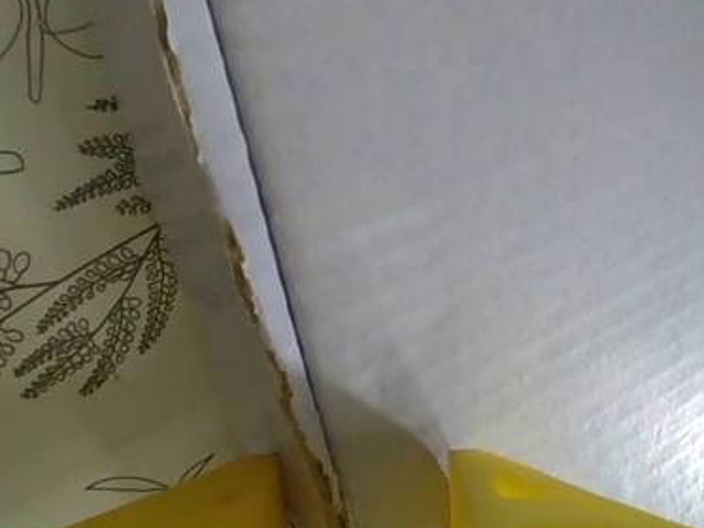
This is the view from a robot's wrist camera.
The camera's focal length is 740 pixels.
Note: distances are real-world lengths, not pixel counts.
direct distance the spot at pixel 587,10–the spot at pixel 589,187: 31 mm.
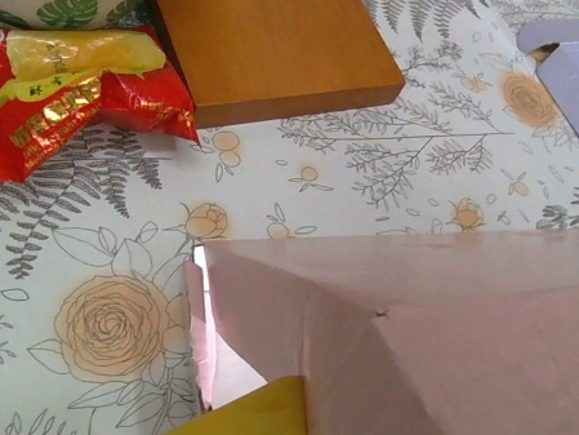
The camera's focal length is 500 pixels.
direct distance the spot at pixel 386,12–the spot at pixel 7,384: 292 mm.
